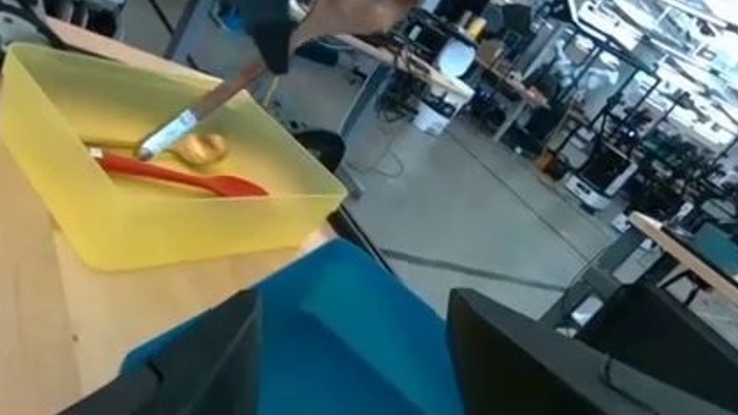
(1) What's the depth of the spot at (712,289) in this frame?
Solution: 2237 mm
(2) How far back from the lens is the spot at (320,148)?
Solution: 716 mm
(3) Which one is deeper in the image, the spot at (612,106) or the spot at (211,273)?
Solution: the spot at (612,106)
